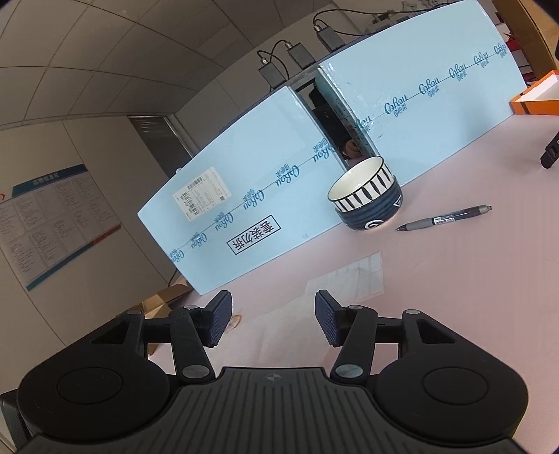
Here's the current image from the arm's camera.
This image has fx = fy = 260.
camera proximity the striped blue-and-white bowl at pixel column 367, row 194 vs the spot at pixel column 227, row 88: striped blue-and-white bowl at pixel column 367, row 194
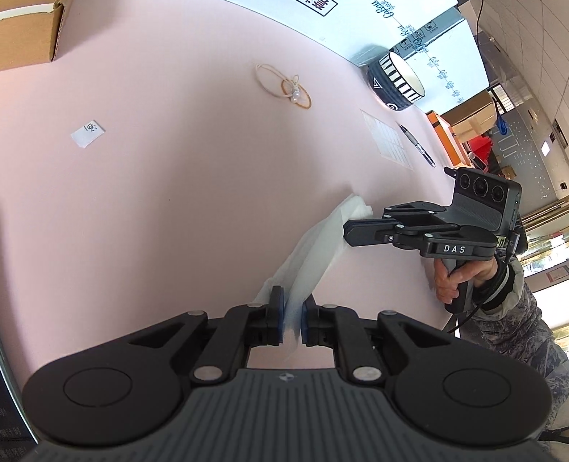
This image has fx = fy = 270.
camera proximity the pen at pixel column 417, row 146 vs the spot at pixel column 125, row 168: spot at pixel column 125, row 168
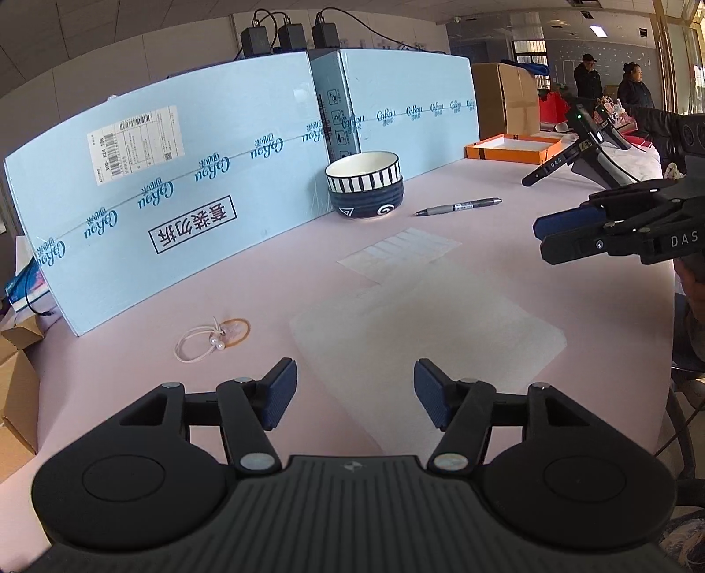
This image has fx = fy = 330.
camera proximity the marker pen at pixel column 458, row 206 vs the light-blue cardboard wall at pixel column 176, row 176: light-blue cardboard wall
